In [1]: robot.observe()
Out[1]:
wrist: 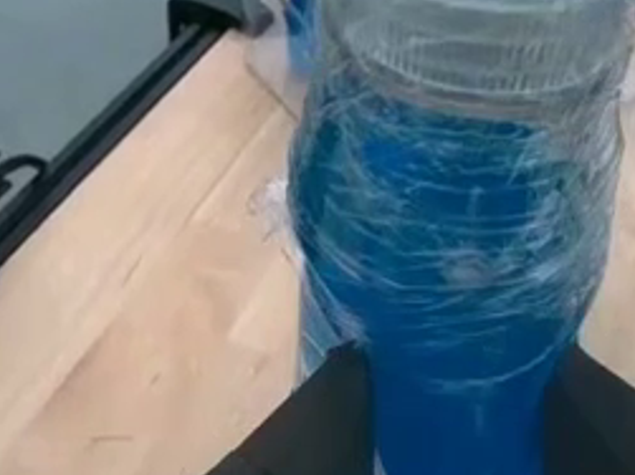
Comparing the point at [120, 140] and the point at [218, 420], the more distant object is the point at [120, 140].
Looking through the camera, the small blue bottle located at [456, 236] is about 3.4 in away.
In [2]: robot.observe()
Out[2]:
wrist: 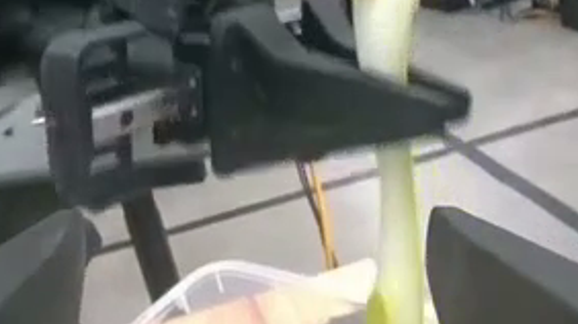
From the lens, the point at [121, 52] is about 8.0 in away.
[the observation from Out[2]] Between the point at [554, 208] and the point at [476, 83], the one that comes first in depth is the point at [554, 208].
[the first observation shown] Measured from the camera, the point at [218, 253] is 15.0 in away.
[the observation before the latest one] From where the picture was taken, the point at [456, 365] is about 3.7 in away.
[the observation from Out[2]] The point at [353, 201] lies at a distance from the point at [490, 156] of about 23.1 in.
